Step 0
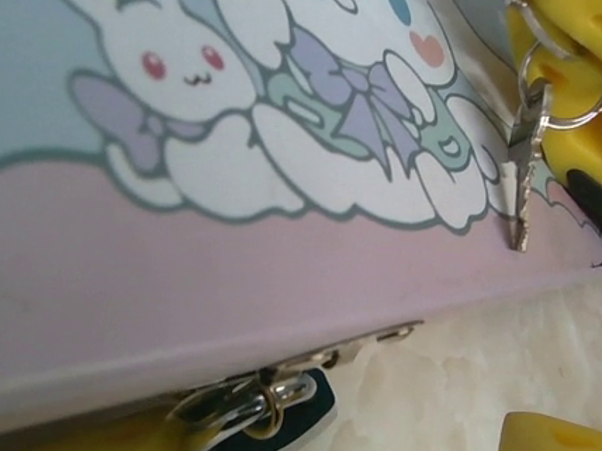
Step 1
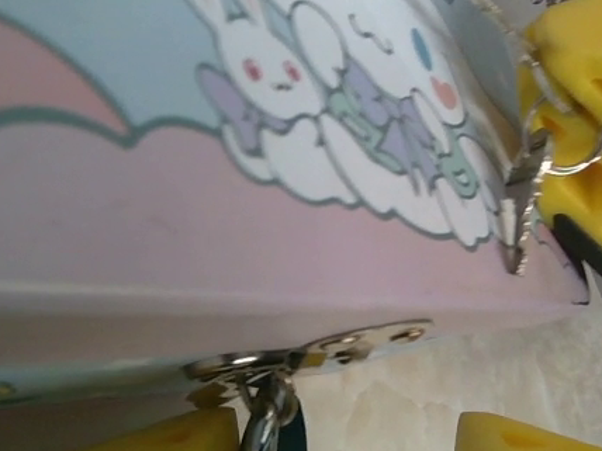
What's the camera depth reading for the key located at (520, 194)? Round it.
About 4 in.
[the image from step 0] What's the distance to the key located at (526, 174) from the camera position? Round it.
About 3 in.
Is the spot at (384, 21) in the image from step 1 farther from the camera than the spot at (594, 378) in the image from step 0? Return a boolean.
False
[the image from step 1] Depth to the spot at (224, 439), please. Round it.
About 3 in.
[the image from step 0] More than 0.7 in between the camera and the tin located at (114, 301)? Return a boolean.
True
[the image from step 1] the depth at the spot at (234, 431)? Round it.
About 3 in.
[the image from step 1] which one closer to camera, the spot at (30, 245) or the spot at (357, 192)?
The spot at (30, 245).
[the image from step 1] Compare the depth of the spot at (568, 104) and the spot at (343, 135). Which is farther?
The spot at (568, 104).
